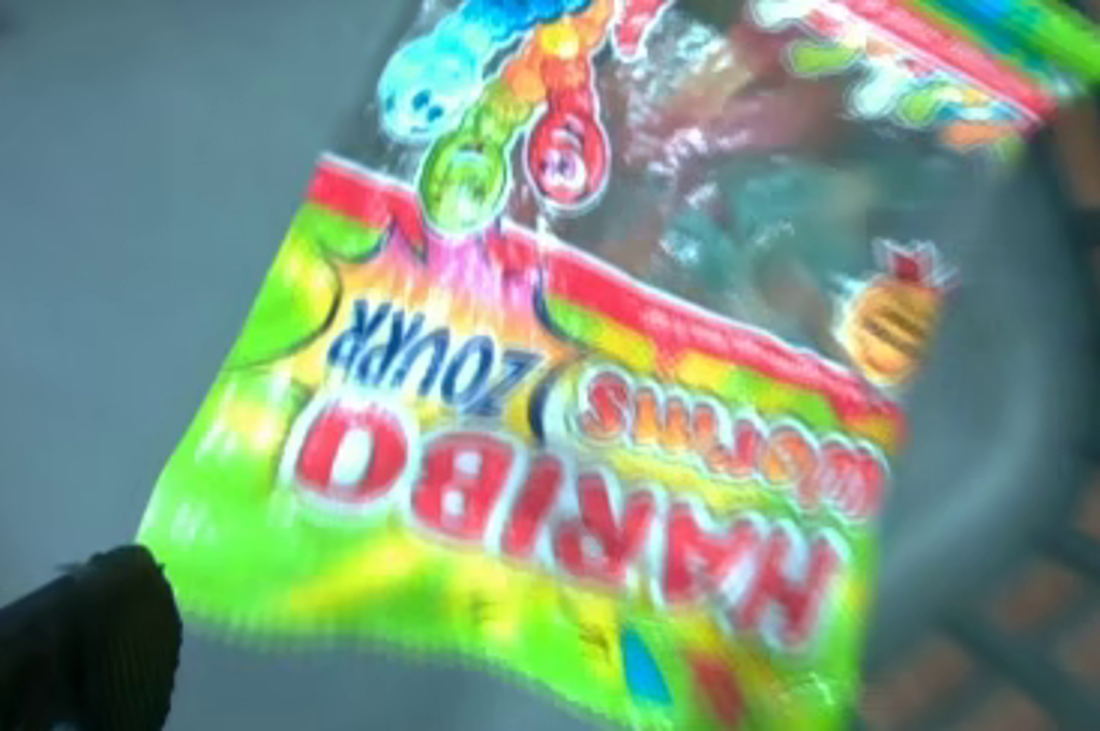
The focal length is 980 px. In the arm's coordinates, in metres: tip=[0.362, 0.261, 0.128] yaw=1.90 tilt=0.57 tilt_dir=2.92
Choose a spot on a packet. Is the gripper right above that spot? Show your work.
Packet: pixel (532, 462)
Spot straight below the gripper: (516, 447)
Error right in the picture ≈ 0.003 m
Error up in the picture ≈ -0.002 m
Picture right, in the arm's axes = (cos(yaw), sin(yaw)) = (cos(1.90), sin(1.90)) = (-0.323, 0.946)
Picture up, in the arm's axes = (-sin(yaw), cos(yaw)) = (-0.946, -0.323)
Move = error right · picture right + error up · picture up = 0.003 · (-0.323, 0.946) + (-0.002) · (-0.946, -0.323) = (0.001, 0.003) m
New position = tip + move = (0.362, 0.261) + (0.001, 0.003) = (0.363, 0.264) m
Distance to move = √(0.001² + 0.003²) = 0.003 m
Lined up (within 0.02 m)? 0.003 < 0.02, so yes
